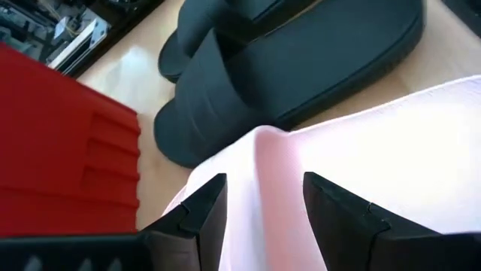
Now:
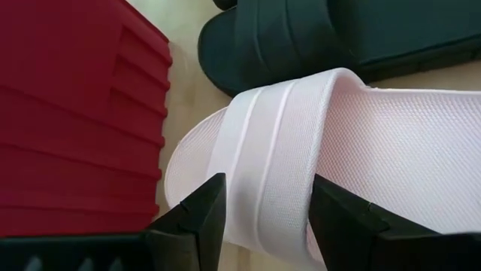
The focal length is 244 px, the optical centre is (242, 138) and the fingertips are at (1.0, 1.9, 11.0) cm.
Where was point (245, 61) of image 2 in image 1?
[190, 138]
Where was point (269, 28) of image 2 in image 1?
[200, 110]
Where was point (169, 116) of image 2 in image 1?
[141, 179]
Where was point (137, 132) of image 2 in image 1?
[112, 199]
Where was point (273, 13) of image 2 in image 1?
[199, 99]
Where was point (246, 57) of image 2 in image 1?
[190, 135]
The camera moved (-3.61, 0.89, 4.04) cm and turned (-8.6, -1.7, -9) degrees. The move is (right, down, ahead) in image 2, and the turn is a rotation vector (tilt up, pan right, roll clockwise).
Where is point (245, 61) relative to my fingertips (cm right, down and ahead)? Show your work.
Same point in image 1: (190, 138)
Lens distortion: small
Without the rotation = (190, 138) rotated by (8.6, 1.7, 9) degrees = (200, 94)
Parallax in x = 200 - 245 = -45 px
Pixels from centre = 200 - 242 = -42 px
Depth = (focal length · move right - pixels from centre · move ahead) / parallax = (244 · (-3.61) - (-42) · 4.04) / (-45) = (-880.84 - (-169.68)) / (-45) = -711.16 / (-45) = 15.8 cm
Right of the camera = (x - centre x) · depth / focal length = (245 - 242) · 15.8 / 244 = 0.2 cm
Down from the camera = (y - centre y) · depth / focal length = (61 - 138) · 15.8 / 244 = -5.0 cm
From the fingertips = (right, down, depth) - fingertips = (0.2, -5.0, 15.8) - (1.0, 1.9, 11.0) = (-0.8, -6.9, 4.8) cm
Between the fingers? no
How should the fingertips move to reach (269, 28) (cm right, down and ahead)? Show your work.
Same point in image 1: (200, 110)
Lens distortion: small
Without the rotation = (200, 110) rotated by (8.6, 1.7, 9) degrees = (214, 66)
Parallax in x = 214 - 269 = -55 px
Pixels from centre = 214 - 242 = -28 px
Depth = (focal length · move right - pixels from centre · move ahead) / parallax = (244 · (-3.61) - (-28) · 4.04) / (-55) = (-880.84 - (-113.12)) / (-55) = -767.72 / (-55) = 14.0 cm
Right of the camera = (x - centre x) · depth / focal length = (269 - 242) · 14.0 / 244 = 1.5 cm
Down from the camera = (y - centre y) · depth / focal length = (28 - 138) · 14.0 / 244 = -6.3 cm
From the fingertips = (right, down, depth) - fingertips = (1.5, -6.3, 14.0) - (1.0, 1.9, 11.0) = (0.5, -8.2, 3.0) cm
Between the fingers? no
